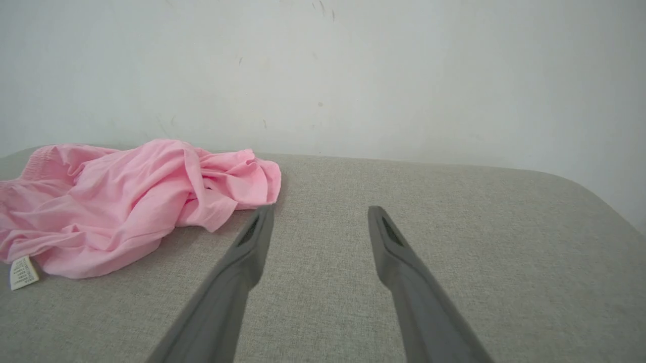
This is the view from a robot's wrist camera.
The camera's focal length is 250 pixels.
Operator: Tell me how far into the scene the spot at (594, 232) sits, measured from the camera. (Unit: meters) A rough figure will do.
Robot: 0.26 metres
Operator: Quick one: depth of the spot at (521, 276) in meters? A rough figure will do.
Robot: 0.21 metres
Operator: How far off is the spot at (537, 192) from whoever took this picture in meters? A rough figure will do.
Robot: 0.32 metres
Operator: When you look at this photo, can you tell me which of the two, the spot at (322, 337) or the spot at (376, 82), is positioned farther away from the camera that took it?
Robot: the spot at (376, 82)
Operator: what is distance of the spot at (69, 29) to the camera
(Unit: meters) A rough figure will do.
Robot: 0.49 metres
